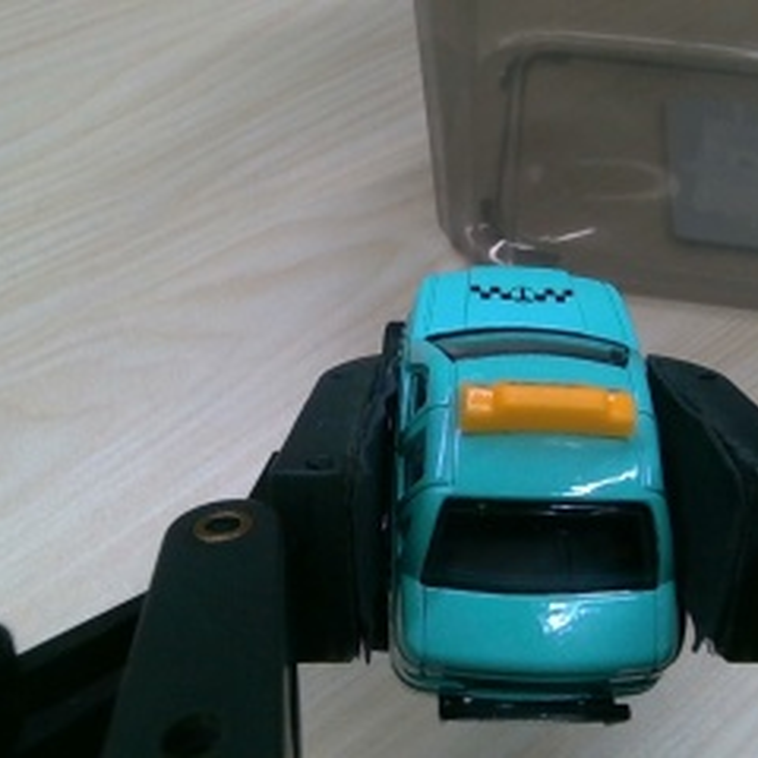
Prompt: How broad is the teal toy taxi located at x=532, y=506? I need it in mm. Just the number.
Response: 32

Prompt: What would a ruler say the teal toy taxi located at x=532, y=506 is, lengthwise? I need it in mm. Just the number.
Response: 61

